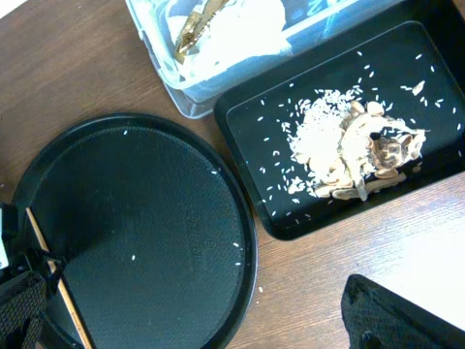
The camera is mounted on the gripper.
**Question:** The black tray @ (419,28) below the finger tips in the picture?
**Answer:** No.

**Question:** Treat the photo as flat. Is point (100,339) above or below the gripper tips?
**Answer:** Below.

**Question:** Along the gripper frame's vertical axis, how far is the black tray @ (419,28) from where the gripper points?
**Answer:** Up by 7.4 cm.

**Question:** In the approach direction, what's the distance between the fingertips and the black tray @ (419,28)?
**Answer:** About 33.0 cm.

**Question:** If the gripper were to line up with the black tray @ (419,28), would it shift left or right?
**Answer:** Right.

